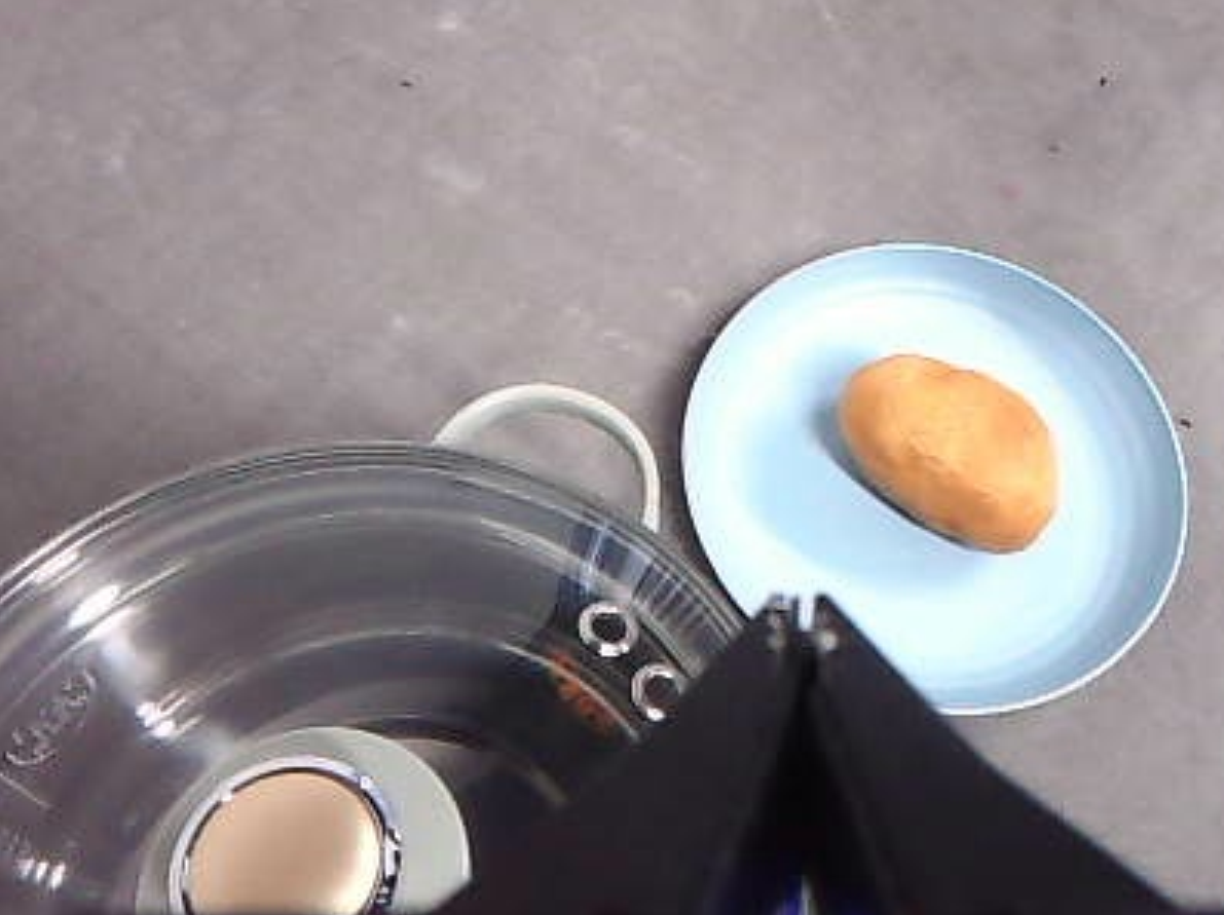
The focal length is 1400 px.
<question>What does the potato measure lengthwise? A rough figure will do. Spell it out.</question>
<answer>ninety millimetres</answer>
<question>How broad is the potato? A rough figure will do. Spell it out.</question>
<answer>sixty-two millimetres</answer>
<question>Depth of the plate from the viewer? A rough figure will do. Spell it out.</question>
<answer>five hundred sixty-one millimetres</answer>
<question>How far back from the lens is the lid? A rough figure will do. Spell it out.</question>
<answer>three hundred seventy millimetres</answer>
